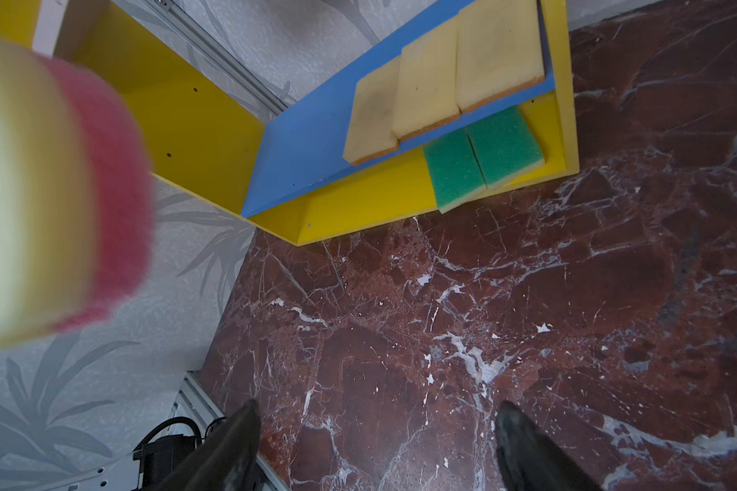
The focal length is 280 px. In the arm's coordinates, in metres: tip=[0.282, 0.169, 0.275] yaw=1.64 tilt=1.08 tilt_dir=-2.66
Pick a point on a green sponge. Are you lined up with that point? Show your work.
Green sponge: pixel (457, 181)
Going straight down, the gripper lands at: (530, 407)
Error right in the picture ≈ -0.022 m
Error up in the picture ≈ 0.260 m
Picture right, in the arm's axes = (cos(yaw), sin(yaw)) = (cos(1.64), sin(1.64)) = (-0.069, 0.998)
Picture up, in the arm's axes = (-sin(yaw), cos(yaw)) = (-0.998, -0.069)
Move = error right × picture right + error up × picture up = -0.022 × (-0.069, 0.998) + 0.260 × (-0.998, -0.069) = (-0.258, -0.040) m
New position = tip + move = (0.282, 0.169) + (-0.258, -0.040) = (0.024, 0.129) m
Length of the move = √((-0.258)² + (-0.040)²) = 0.261 m
Lined up (within 0.02 m)? 0.261 ≥ 0.02, so no
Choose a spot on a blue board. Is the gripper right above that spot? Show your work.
Blue board: pixel (299, 164)
Going straight down, the gripper lands at: (530, 407)
Error right in the picture ≈ -0.228 m
Error up in the picture ≈ 0.322 m
Picture right, in the arm's axes = (cos(yaw), sin(yaw)) = (cos(1.64), sin(1.64)) = (-0.069, 0.998)
Picture up, in the arm's axes = (-sin(yaw), cos(yaw)) = (-0.998, -0.069)
Move = error right × picture right + error up × picture up = -0.228 × (-0.069, 0.998) + 0.322 × (-0.998, -0.069) = (-0.306, -0.250) m
New position = tip + move = (0.282, 0.169) + (-0.306, -0.250) = (-0.024, -0.081) m
Length of the move = √((-0.306)² + (-0.250)²) = 0.395 m
Lined up (within 0.02 m)? 0.395 ≥ 0.02, so no
